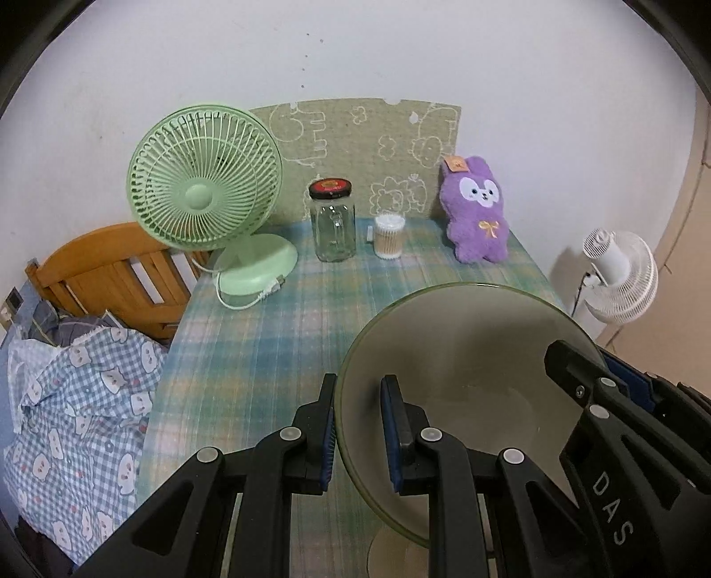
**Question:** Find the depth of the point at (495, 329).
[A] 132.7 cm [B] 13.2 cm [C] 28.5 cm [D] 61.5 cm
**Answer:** B

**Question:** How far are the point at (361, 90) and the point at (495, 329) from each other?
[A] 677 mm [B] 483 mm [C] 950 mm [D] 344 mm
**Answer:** B

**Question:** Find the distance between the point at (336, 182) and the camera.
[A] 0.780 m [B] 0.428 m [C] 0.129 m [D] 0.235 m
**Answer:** B

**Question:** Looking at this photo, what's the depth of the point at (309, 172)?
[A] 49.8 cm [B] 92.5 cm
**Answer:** A

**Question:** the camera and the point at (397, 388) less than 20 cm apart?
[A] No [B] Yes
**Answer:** B

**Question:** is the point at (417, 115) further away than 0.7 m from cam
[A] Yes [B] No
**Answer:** B

